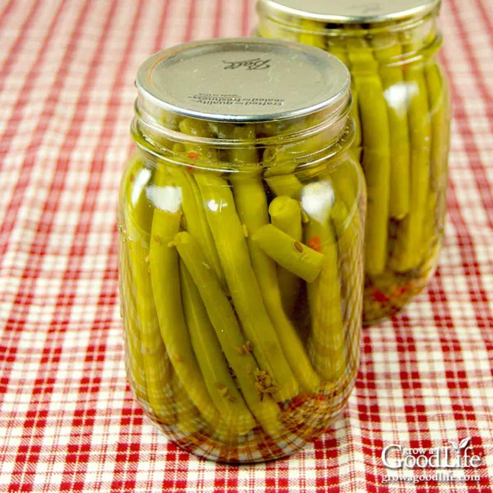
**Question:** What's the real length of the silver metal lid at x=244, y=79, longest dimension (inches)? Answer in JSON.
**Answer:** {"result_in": 2.7}

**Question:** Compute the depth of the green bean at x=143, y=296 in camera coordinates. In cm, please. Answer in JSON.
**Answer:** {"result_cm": 39.3}

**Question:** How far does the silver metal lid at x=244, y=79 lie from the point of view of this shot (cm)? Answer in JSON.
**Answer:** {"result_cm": 38.4}

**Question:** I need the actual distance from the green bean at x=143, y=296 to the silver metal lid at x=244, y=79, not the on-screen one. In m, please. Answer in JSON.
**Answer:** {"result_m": 0.079}

